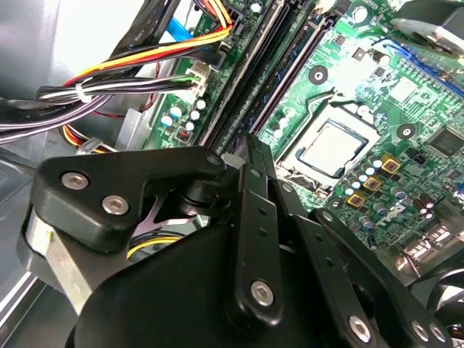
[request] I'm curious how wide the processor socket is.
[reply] Roughly 65 mm
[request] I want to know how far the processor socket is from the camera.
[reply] Roughly 198 mm
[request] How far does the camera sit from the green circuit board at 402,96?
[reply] Roughly 183 mm
